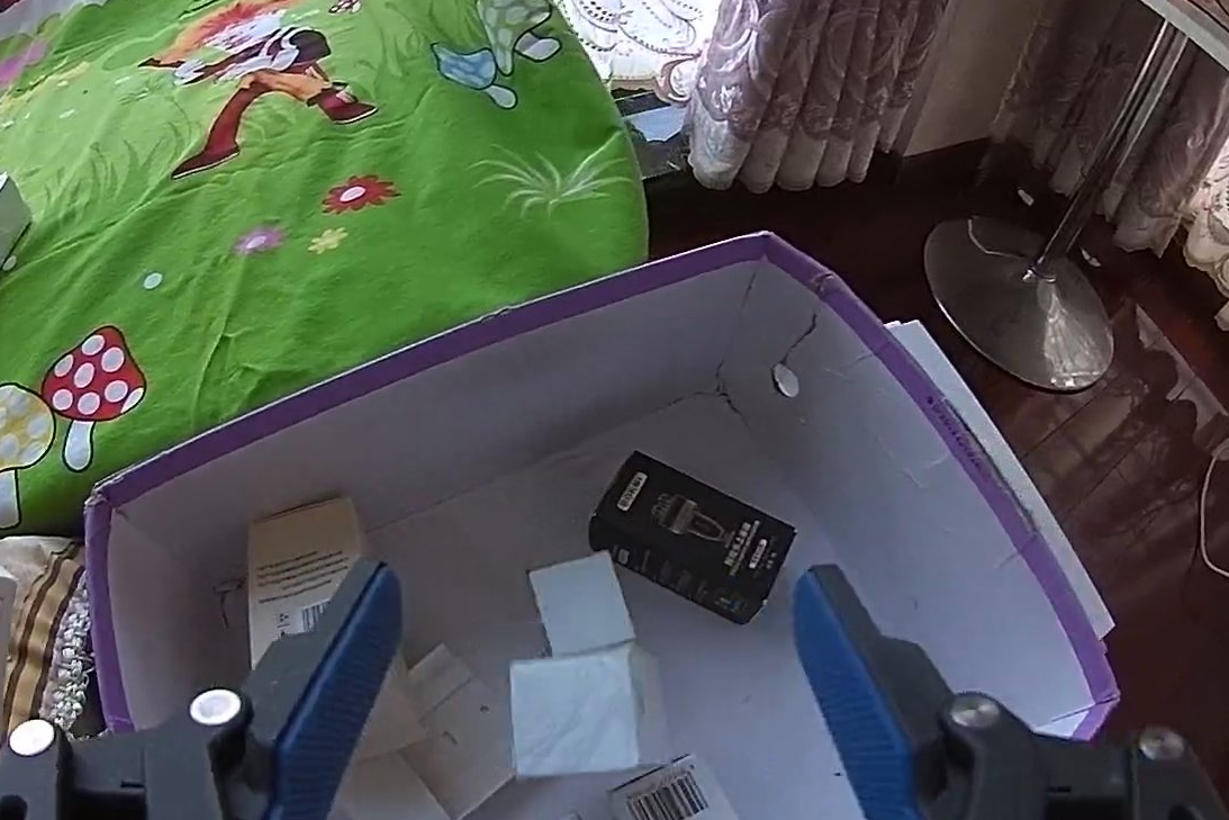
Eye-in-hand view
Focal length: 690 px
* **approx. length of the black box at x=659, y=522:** 8.2 centimetres
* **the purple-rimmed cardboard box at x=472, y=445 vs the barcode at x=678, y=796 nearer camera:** The barcode
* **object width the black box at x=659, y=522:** 4.9 centimetres
